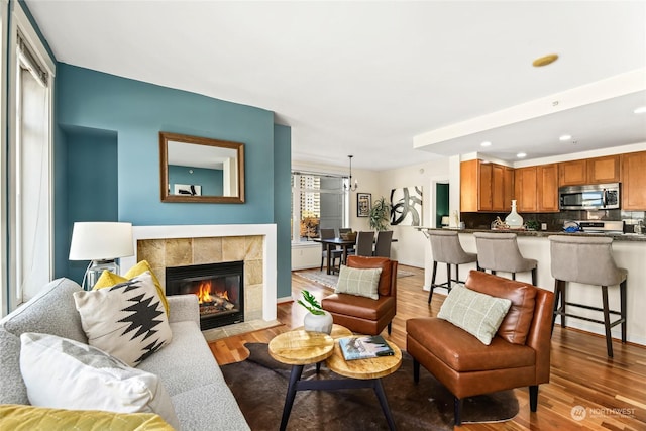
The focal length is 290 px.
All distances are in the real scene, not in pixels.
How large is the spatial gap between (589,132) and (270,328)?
4.80 m

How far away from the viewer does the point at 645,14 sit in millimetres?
1825

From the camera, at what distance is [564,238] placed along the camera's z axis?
2.76m

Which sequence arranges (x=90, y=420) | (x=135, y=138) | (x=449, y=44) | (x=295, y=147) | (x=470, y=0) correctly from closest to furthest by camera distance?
(x=90, y=420), (x=470, y=0), (x=449, y=44), (x=135, y=138), (x=295, y=147)

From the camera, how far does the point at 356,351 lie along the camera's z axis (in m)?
1.74

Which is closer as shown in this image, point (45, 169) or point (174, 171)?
point (45, 169)

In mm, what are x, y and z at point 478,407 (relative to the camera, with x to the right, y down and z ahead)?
(1031, 1268, 1914)

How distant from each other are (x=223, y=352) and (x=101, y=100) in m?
2.58

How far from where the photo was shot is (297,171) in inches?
266

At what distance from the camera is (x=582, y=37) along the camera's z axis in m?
2.07

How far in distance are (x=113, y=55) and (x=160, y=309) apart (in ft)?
6.92

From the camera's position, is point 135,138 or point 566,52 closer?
point 566,52

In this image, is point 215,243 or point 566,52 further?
point 215,243

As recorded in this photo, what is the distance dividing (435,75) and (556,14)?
0.92 meters

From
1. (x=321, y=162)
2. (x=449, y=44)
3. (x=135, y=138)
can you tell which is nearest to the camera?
(x=449, y=44)

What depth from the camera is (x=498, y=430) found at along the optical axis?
5.64ft

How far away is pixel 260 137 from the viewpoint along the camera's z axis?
3.49 meters

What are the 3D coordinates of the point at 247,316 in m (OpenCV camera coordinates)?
(-0.89, 1.19, 3.43)

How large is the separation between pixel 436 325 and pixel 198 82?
118 inches

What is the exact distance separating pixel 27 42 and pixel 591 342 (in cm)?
523

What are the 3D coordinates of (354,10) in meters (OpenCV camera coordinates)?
(0.20, -1.29, 1.82)

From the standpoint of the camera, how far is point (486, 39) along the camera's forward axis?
2.11m

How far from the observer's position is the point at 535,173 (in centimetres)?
566
